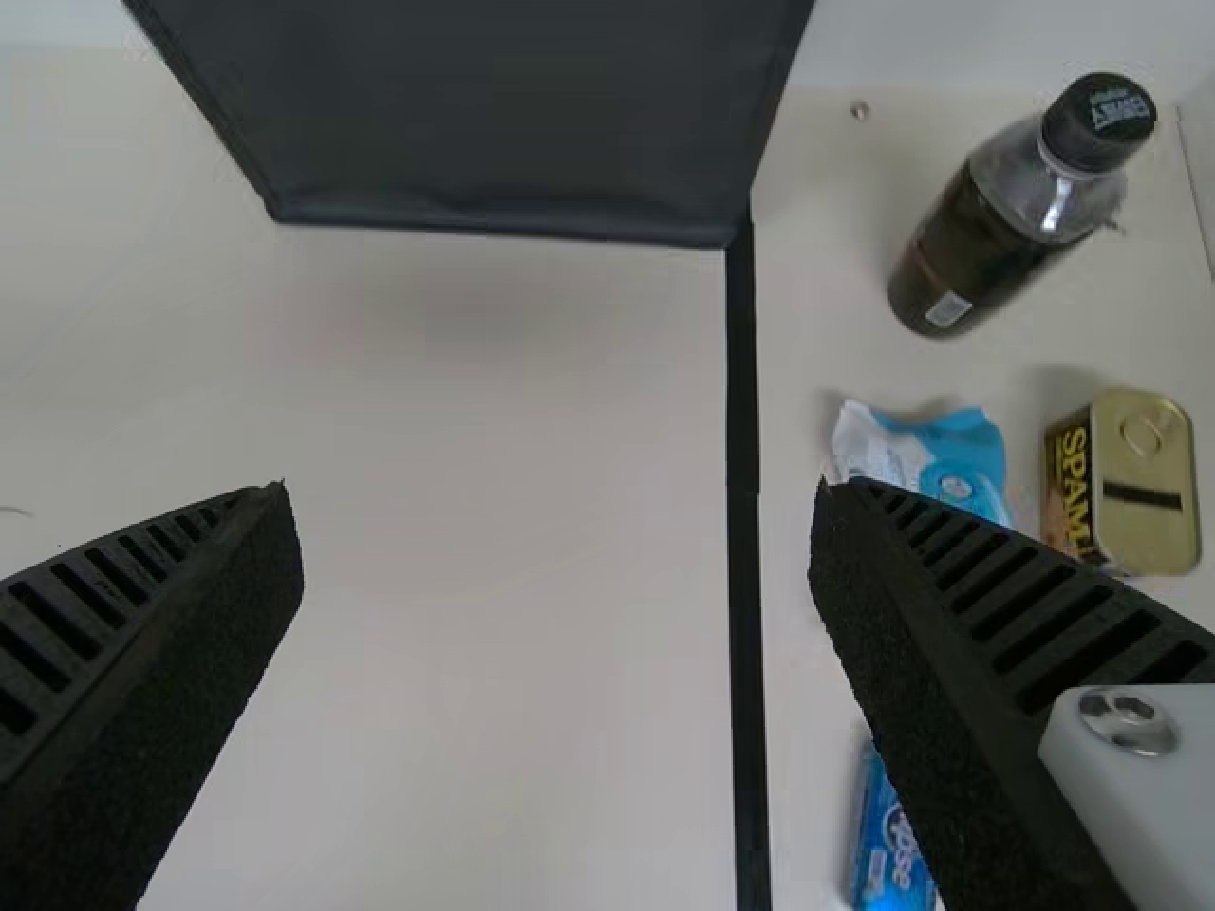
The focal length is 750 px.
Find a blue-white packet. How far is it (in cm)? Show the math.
Pixel: (946, 460)
Edge pixels: (837, 423), (1005, 471)
Apparent size = sqrt((1005 - 837)**2 + (471 - 423)**2) = 175 px
True size ~ 9.1 cm
Depth = focal length * true size / apparent size = 750 * 9.1 / 175 = 39.0 cm
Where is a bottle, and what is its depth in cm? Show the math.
Pixel: (1045, 181)
Edge pixels: (890, 303), (1151, 101)
Apparent size = sqrt((1151 - 890)**2 + (303 - 101)**2) = 330 px
True size ~ 17.0 cm
Depth = focal length * true size / apparent size = 750 * 17.0 / 330 = 38.6 cm
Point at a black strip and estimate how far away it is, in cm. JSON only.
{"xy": [752, 872], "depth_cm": 37.5}
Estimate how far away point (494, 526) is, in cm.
42.4
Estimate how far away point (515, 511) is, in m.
0.427
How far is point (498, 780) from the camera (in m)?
0.383
